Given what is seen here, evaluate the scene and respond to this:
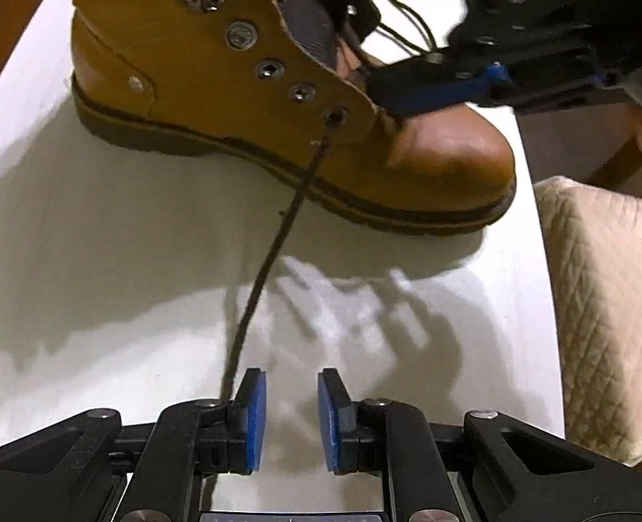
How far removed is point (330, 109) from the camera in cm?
21.5

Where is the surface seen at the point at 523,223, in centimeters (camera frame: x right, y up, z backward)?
(14.8, 2.8, -33.4)

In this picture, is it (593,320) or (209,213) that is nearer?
(209,213)

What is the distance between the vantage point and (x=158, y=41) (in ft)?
0.59

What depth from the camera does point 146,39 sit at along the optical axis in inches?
7.12

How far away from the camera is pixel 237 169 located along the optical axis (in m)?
0.30

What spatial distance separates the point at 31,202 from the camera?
255 millimetres

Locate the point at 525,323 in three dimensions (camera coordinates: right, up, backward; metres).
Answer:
(0.135, -0.041, -0.301)

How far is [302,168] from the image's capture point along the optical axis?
27.6cm

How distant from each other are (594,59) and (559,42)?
0.061 ft

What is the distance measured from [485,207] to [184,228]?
0.18m

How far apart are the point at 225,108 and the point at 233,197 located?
7.4 centimetres

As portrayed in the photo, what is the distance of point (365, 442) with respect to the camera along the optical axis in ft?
0.32

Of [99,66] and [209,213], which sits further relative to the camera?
[209,213]

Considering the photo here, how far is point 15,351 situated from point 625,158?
1611 mm

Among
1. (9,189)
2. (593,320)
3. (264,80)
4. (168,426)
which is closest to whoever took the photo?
(168,426)

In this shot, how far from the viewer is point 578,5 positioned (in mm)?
132
